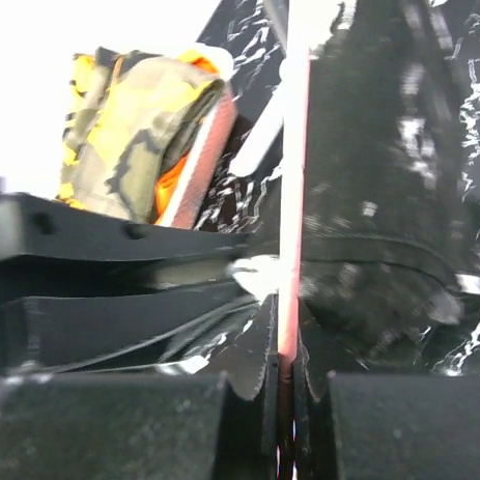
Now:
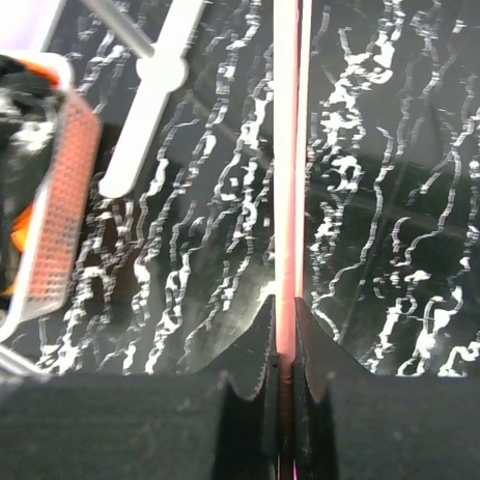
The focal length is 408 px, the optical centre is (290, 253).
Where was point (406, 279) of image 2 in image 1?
out of view
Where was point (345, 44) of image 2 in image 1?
[473, 73]
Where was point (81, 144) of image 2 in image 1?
[222, 126]
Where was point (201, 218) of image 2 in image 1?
hidden
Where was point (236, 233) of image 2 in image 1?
hidden
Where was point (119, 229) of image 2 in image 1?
[238, 205]
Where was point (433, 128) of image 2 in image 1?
out of view
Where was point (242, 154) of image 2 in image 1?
hidden
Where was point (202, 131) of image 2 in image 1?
hidden
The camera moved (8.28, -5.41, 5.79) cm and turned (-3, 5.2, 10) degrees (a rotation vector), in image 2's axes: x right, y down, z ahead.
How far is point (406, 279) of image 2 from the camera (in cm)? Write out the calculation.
Match in image 1: out of view, so can't triangulate
Depth ≈ 43.4 cm
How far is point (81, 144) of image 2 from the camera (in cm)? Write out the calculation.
Match in image 1: (222, 126)
Lens distortion: small
With the camera's turn undone = (222, 126) rotated by (3, -5.2, -10) degrees = (158, 117)
Disparity in x = 158 − 81 = 77 px
Pixels from centre = 158 − 290 = -132 px
Depth = (focal length × move right − pixels from centre × move ahead) ÷ disparity = (408 × 8.28 − (-132) × 5.79) ÷ 77 = (3378.24 − (-764.28)) ÷ 77 = 4142.52 ÷ 77 = 53.8 cm
